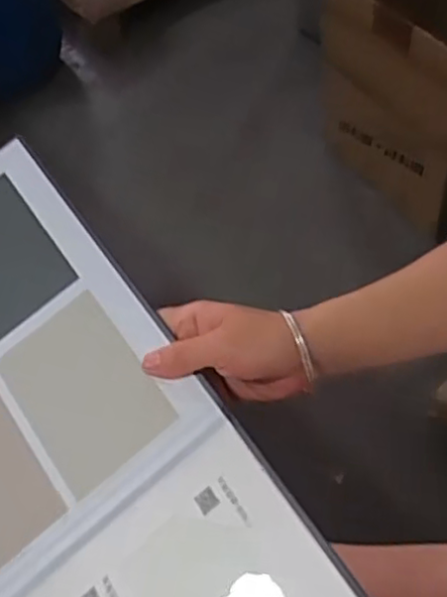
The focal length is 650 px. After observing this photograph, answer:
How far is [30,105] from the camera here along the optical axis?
6.719 ft

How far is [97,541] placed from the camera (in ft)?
1.39

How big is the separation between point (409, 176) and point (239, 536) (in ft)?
3.84

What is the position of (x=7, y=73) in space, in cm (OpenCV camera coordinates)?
(-66.4, -69.3, 195.5)

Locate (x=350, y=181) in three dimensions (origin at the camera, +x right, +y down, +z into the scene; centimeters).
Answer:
(30.1, -27.7, 149.7)

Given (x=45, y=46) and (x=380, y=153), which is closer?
(x=380, y=153)

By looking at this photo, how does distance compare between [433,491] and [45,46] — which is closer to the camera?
[433,491]

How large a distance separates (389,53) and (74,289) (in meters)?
0.98

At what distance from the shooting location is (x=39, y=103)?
6.725 ft

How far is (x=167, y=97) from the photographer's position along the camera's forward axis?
2.09 metres

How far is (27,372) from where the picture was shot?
1.944 feet

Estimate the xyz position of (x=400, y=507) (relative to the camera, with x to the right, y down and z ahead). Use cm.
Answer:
(33.8, 38.7, 127.7)

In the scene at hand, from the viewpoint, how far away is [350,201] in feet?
4.94

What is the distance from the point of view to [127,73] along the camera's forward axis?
208.8 centimetres

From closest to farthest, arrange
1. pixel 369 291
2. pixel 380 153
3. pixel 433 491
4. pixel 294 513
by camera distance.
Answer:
1. pixel 294 513
2. pixel 369 291
3. pixel 433 491
4. pixel 380 153

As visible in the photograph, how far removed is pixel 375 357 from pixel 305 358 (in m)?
0.05

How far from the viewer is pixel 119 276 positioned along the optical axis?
459 millimetres

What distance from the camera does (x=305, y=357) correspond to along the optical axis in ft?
1.43

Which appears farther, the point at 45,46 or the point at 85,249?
the point at 45,46

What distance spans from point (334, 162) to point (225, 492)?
124.6 cm

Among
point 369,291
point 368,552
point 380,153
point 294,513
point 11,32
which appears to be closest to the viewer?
point 294,513

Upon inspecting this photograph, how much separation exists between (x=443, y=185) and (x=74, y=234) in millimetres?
1078

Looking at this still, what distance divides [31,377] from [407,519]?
3.012 ft
